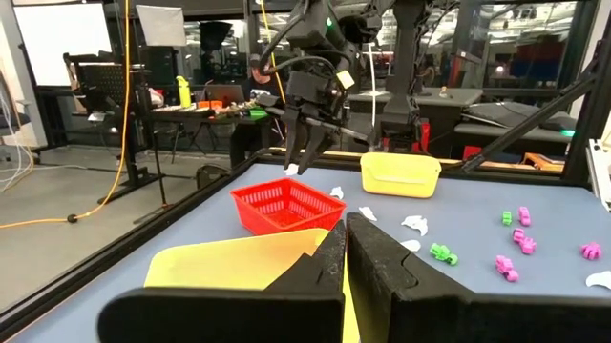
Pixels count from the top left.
- depth of the yellow bin at column 385, row 180: 60 centimeters
- the yellow bin at column 385, row 180 width: 14 centimeters
- depth reading for the red plastic basket at column 283, row 206: 54 centimeters
